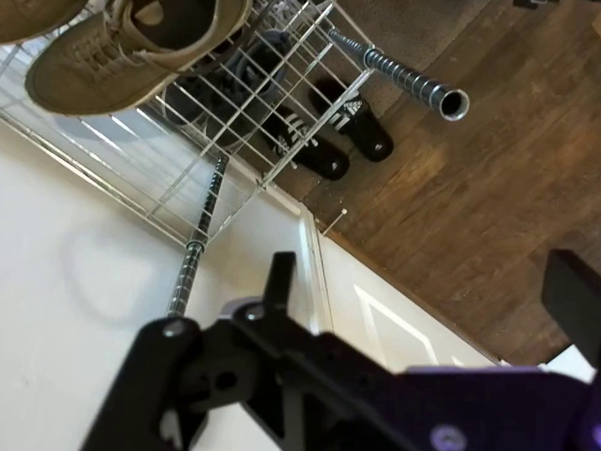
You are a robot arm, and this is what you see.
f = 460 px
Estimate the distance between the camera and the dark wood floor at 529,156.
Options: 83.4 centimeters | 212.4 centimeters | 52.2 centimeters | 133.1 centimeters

133.1 centimeters

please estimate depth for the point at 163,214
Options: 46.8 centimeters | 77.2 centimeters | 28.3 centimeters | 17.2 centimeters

77.2 centimeters

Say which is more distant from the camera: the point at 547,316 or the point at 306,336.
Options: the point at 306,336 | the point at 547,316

the point at 547,316

